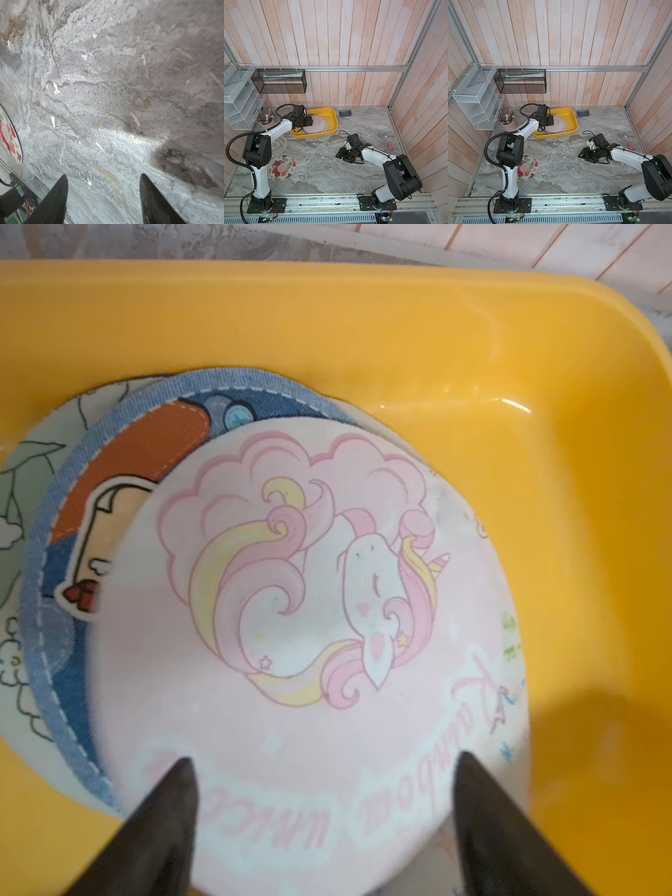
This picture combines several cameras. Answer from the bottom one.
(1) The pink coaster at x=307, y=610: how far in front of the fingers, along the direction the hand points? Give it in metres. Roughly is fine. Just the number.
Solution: 0.07
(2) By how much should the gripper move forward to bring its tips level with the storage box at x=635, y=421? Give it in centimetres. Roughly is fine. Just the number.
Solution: 14
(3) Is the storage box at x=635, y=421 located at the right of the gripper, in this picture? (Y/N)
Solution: Y
